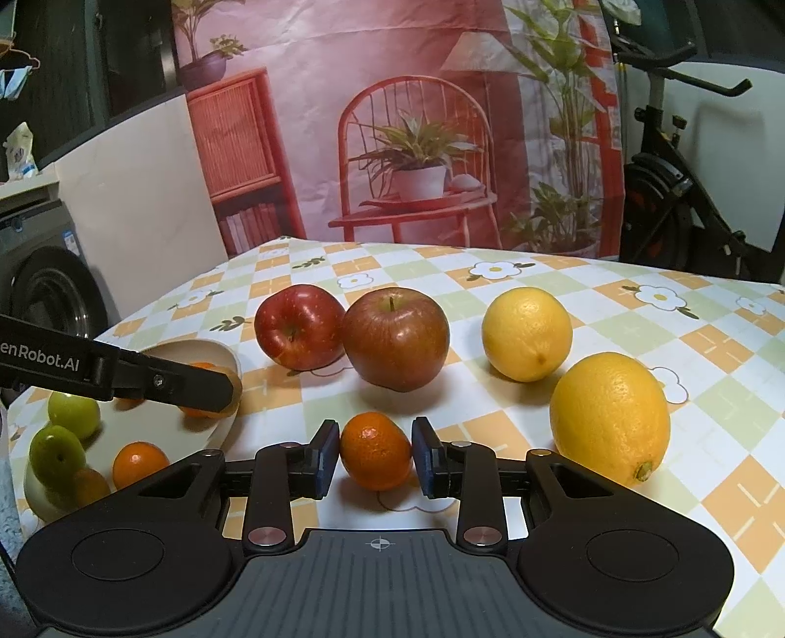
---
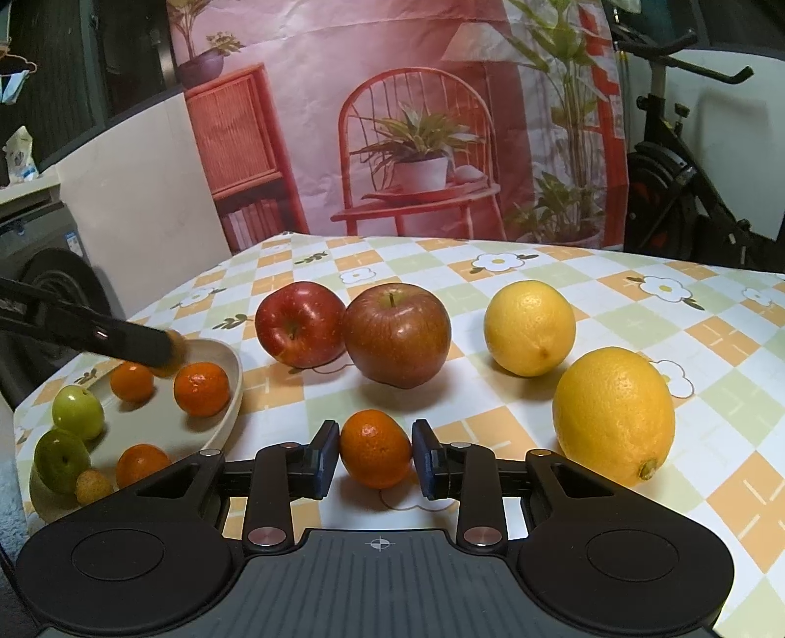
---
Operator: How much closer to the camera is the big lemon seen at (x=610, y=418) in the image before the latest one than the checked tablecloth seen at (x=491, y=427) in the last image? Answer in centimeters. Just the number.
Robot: 6.8
